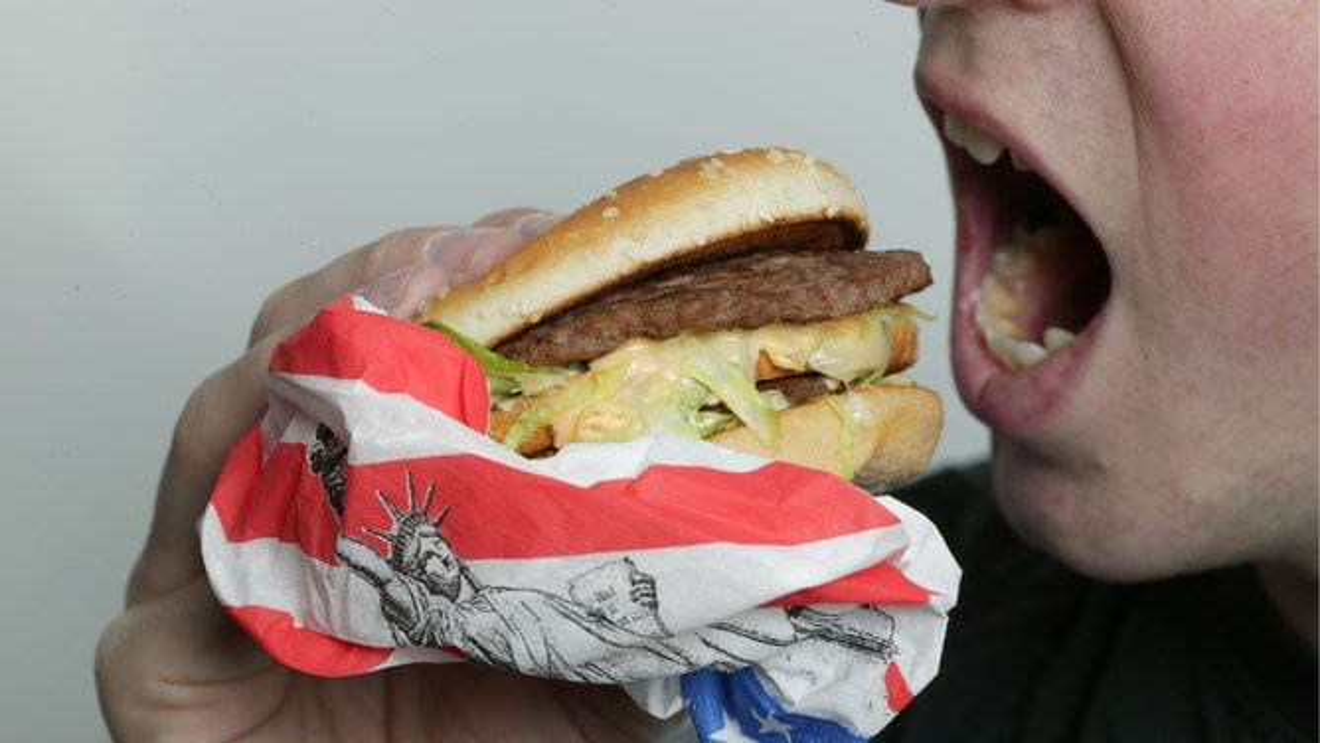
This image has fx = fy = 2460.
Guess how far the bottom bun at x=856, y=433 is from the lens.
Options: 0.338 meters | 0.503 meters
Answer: 0.503 meters
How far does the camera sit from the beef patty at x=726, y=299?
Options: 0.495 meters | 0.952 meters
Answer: 0.495 meters
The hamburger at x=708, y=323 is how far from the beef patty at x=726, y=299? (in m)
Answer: 0.006 meters
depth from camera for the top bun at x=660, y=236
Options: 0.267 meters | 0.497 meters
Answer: 0.497 meters
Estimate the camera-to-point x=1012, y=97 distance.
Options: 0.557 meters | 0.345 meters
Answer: 0.557 meters
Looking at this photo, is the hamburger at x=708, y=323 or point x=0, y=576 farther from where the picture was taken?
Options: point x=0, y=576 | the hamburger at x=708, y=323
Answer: point x=0, y=576
